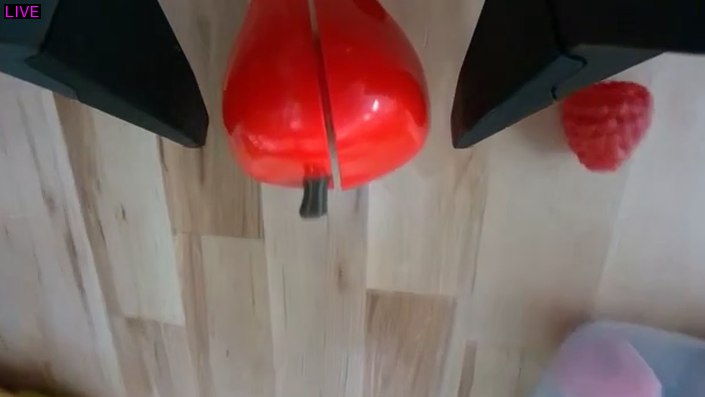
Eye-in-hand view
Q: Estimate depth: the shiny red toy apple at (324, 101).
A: Around 3.3 inches
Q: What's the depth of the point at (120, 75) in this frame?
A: Around 2.9 inches
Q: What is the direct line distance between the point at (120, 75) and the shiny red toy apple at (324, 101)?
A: Around 1.6 inches
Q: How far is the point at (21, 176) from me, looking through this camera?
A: Around 6.7 inches
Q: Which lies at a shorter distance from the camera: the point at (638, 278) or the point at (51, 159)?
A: The point at (638, 278)
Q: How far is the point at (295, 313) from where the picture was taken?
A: Around 6.7 inches
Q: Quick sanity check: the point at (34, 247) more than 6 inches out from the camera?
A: Yes
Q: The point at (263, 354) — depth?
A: Around 7.1 inches
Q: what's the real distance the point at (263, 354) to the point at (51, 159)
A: Around 5.1 inches
